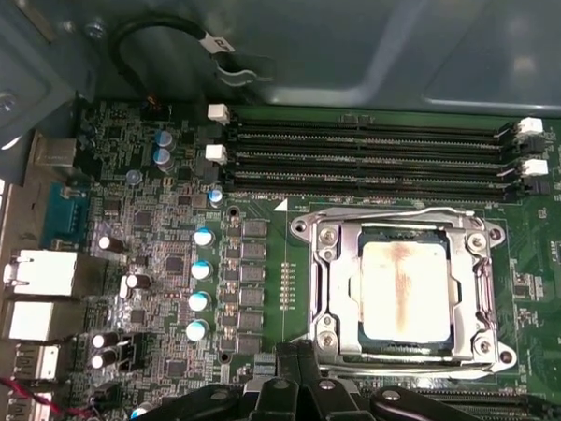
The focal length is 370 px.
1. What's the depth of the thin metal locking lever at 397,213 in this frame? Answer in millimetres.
176 mm
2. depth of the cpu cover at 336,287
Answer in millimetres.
166 mm
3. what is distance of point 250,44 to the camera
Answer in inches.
6.0 in
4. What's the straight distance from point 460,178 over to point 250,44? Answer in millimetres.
117 mm
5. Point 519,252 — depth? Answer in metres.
0.178 m
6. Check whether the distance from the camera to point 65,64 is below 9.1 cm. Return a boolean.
false
